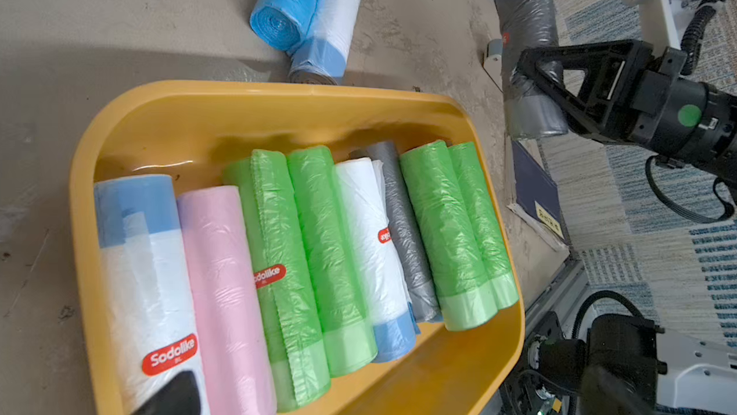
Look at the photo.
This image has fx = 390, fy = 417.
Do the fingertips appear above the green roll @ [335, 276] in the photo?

Nope.

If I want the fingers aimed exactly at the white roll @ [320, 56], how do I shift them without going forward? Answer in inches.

For the TCP to aim directly at the white roll @ [320, 56], the required in-plane correction is 2 inches to the left and 1 inch up.

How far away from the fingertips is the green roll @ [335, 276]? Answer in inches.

The green roll @ [335, 276] is located 7 inches from the end effector's fingertips.

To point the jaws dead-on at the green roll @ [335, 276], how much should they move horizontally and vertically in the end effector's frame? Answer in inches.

To line the gripper up with the green roll @ [335, 276] in its own frame, it should move 2 inches to the left and 4 inches down.

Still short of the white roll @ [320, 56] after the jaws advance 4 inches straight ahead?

Yep.

